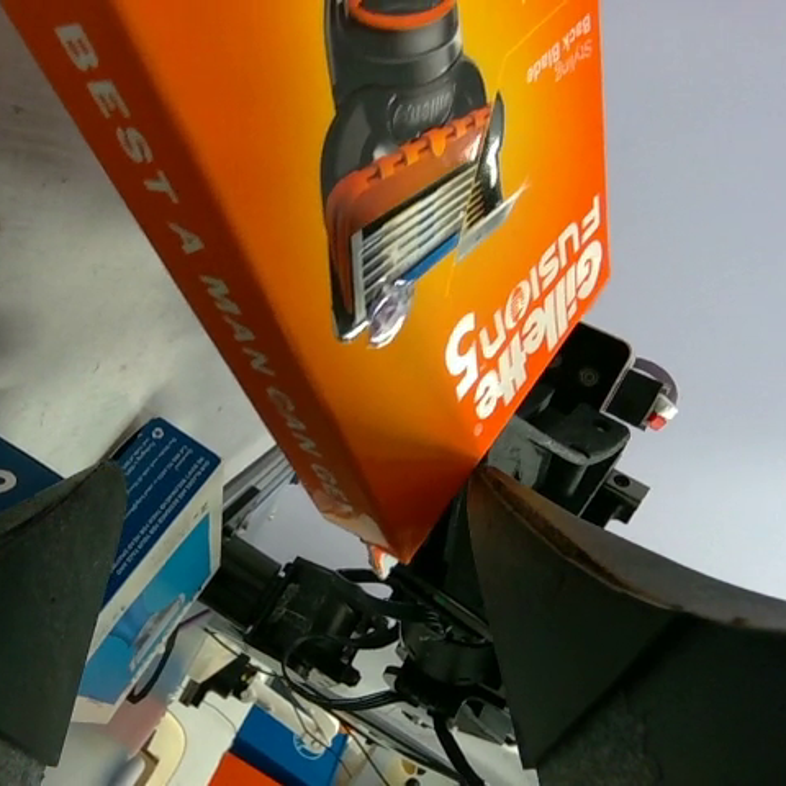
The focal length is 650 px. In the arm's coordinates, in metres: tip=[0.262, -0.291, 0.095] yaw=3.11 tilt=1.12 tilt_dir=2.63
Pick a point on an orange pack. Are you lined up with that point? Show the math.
Orange pack: at (364, 180)
Where the gripper would land if lowered vertically: (19, 318)
Gap right in the image ≈ 0.036 m
Gap up in the image ≈ 0.064 m
Image right, in the arm's axes = (cos(yaw), sin(yaw)) = (cos(3.11), sin(3.11)) = (-1.000, 0.032)
Image up, in the arm's axes = (-sin(yaw), cos(yaw)) = (-0.032, -1.000)
Move = gap right × image right + gap up × image up = 0.036 × (-1.000, 0.032) + 0.064 × (-0.032, -1.000) = (-0.038, -0.063) m
Target = tip + move = (0.262, -0.291) + (-0.038, -0.063) = (0.224, -0.354) m
Distance to move = √((-0.038)² + (-0.063)²) = 0.074 m
Lined up (within 0.02 m)? 0.074 ≥ 0.02, so no
